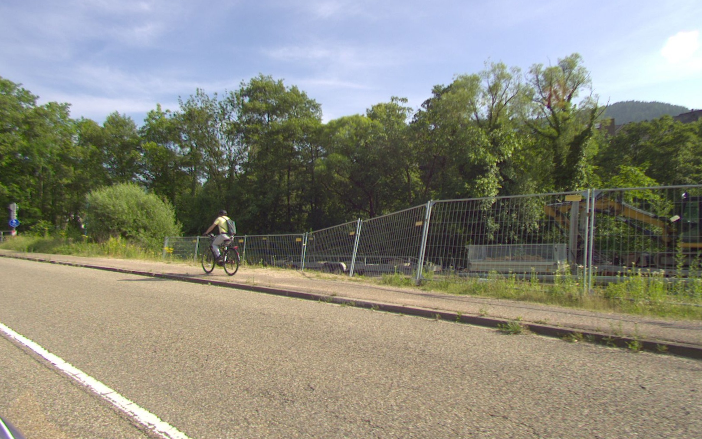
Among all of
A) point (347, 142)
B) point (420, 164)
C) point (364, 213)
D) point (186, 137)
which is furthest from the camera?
point (186, 137)

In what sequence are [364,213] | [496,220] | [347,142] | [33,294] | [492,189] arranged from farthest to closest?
[364,213], [347,142], [496,220], [492,189], [33,294]

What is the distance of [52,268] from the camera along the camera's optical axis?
1639 centimetres

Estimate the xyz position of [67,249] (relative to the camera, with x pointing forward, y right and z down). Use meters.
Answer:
(22.71, -14.84, 1.50)

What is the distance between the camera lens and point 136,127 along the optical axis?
137 feet

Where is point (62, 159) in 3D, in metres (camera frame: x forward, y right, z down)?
(40.06, -26.54, -5.35)

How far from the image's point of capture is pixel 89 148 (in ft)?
124

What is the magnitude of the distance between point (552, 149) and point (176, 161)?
29395mm

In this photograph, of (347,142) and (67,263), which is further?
(347,142)

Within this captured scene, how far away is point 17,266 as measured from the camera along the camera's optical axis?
17578 mm

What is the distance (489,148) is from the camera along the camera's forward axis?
71.4ft

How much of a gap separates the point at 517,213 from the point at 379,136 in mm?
8773

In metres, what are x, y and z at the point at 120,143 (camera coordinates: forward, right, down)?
(40.83, -21.63, -6.91)

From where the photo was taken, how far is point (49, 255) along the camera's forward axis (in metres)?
22.7

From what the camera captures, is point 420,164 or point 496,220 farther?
point 420,164

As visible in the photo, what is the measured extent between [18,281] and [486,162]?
63.4 feet

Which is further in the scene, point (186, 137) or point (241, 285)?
point (186, 137)

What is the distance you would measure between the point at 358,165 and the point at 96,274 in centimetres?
2213

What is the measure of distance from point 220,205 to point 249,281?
2137cm

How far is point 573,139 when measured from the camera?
2368 cm

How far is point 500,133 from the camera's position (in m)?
21.7

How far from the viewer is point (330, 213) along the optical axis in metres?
34.9

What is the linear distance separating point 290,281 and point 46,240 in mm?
25309
